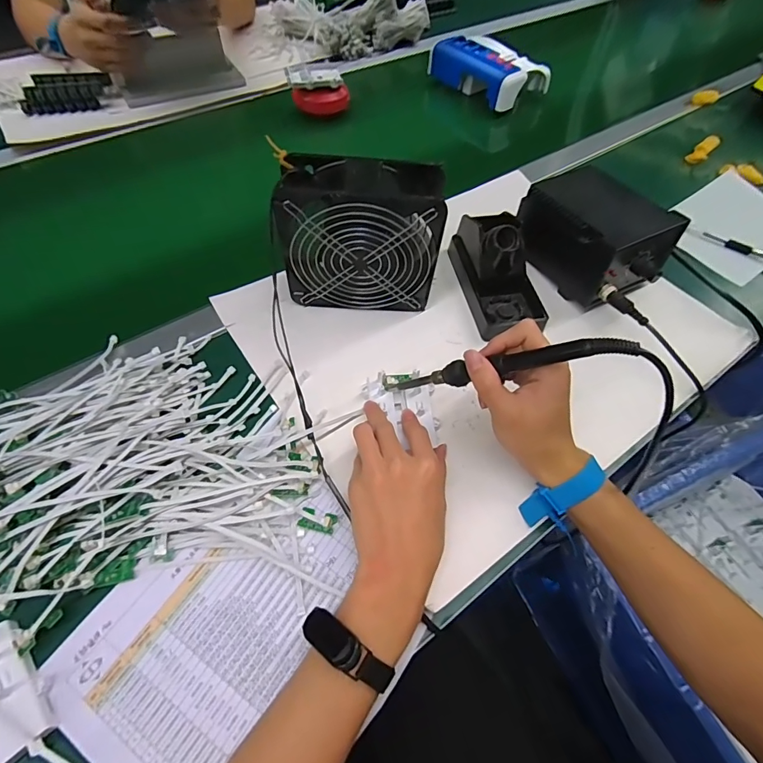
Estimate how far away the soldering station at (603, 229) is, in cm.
51.3
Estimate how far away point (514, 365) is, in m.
0.336
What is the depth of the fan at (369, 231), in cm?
44.0
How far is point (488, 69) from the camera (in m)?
0.748
